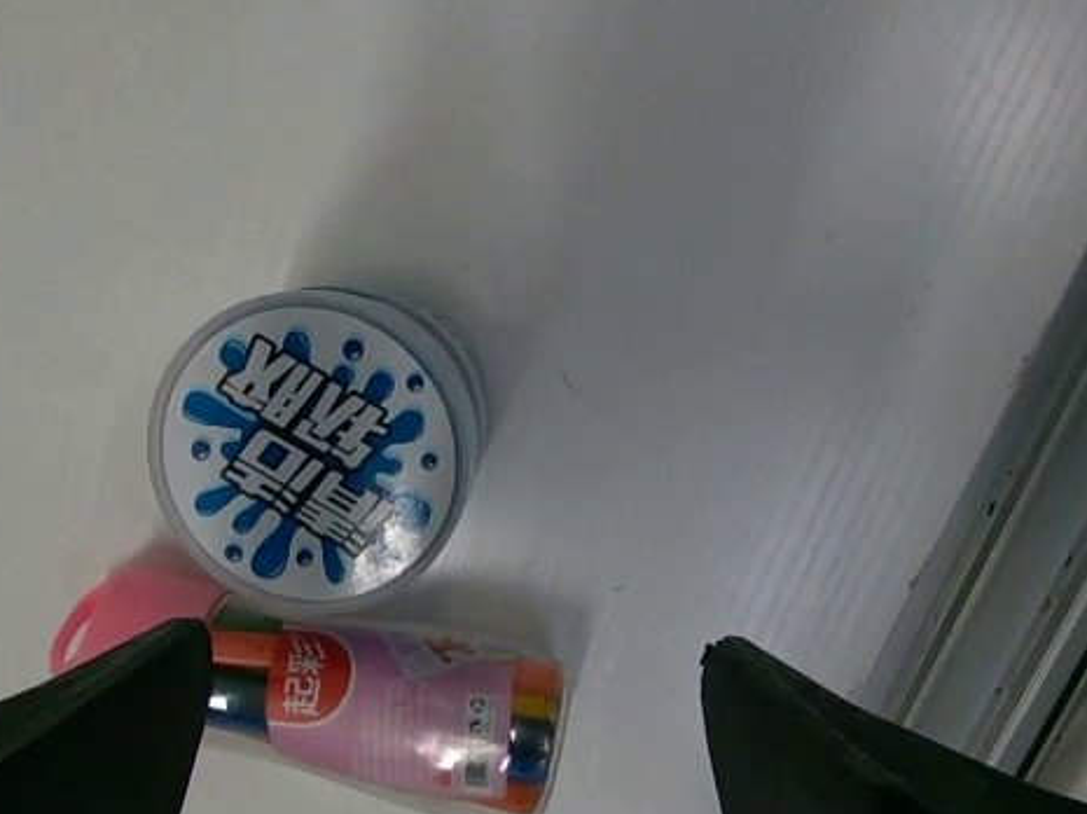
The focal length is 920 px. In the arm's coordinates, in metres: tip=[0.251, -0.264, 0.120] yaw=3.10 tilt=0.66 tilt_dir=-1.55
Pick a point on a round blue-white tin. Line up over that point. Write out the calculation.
Round blue-white tin: at (314, 443)
Where the gripper would land: (486, 522)
Gap right in the image ~ -0.030 m
Gap up in the image ~ 0.029 m
Image right, in the arm's axes = (cos(yaw), sin(yaw)) = (cos(3.10), sin(3.10)) = (-0.999, 0.042)
Image up, in the arm's axes = (-sin(yaw), cos(yaw)) = (-0.042, -0.999)
Move = gap right * image right + gap up * image up = -0.030 * (-0.999, 0.042) + 0.029 * (-0.042, -0.999) = (0.029, -0.030) m
Goal = tip + move = (0.251, -0.264) + (0.029, -0.030) = (0.280, -0.294) m
Distance to move = sqrt(0.029**2 + (-0.030)**2) = 0.042 m
Lined up to begin with (within 0.02 m)? 0.042 >= 0.02, so no
